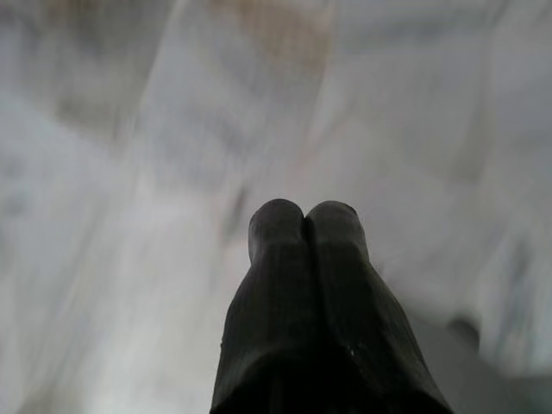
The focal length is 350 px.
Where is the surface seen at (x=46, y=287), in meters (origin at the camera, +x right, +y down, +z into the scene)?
(-0.414, 0.146, 0.620)

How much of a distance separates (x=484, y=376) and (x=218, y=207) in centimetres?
55.8

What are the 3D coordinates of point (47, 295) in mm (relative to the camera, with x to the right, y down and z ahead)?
(-412, 160, 619)

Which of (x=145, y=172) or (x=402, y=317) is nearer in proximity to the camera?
(x=402, y=317)

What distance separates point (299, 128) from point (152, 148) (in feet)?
0.887

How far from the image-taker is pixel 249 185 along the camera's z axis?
63.3 centimetres

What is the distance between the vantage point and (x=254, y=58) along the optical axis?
0.651 meters

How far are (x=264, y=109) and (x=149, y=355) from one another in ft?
1.585

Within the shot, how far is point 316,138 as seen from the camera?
0.643 metres

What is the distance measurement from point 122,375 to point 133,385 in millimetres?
25

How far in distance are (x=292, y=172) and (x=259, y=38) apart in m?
0.259

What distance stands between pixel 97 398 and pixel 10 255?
295 millimetres

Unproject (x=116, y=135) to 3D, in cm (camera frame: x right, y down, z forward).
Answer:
(-29.6, -12.7, 63.9)

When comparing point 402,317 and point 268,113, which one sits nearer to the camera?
point 402,317

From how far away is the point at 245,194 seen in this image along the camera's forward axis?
63.2cm

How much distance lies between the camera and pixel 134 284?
620 mm

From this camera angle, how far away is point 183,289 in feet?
2.032

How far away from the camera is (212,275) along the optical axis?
24.43 inches

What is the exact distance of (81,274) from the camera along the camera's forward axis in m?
0.622

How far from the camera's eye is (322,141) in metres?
0.643
